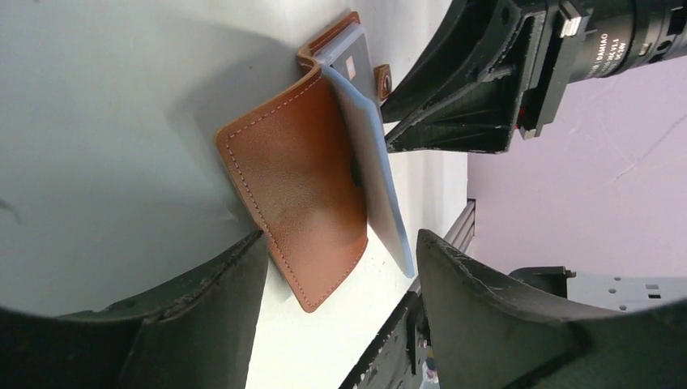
Operator: Camera-to-spot at column 471, row 72 range? I need it in cm.
Robot: 18.8 cm
Operator: Depth to the spot at column 450, row 362, please. I need it in cm.
Robot: 10.1 cm
Operator: How far does the camera sit from the spot at column 172, row 228? I need it in cm.
Robot: 11.8 cm
Operator: Which one is farther, camera-wise: the spot at column 428, row 281 or the spot at column 100, row 307?
Robot: the spot at column 428, row 281
